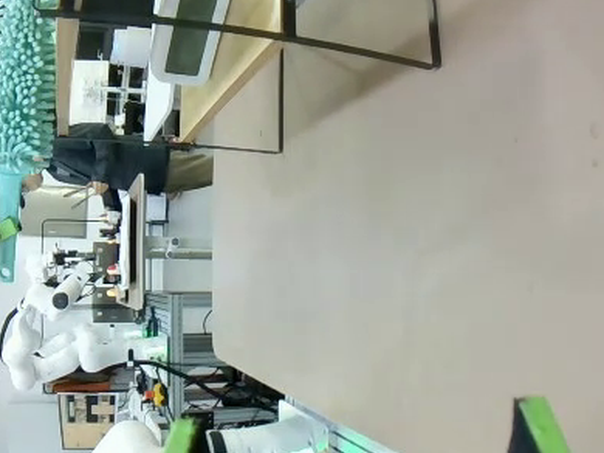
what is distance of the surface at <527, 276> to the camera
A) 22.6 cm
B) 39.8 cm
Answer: B
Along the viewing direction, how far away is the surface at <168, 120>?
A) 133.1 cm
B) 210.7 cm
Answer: B
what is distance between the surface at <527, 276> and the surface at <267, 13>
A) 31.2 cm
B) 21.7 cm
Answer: A
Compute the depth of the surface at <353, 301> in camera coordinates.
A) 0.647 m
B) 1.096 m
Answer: A
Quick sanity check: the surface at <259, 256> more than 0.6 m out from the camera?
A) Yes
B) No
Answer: A
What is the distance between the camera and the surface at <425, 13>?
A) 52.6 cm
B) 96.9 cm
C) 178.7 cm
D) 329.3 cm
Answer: A
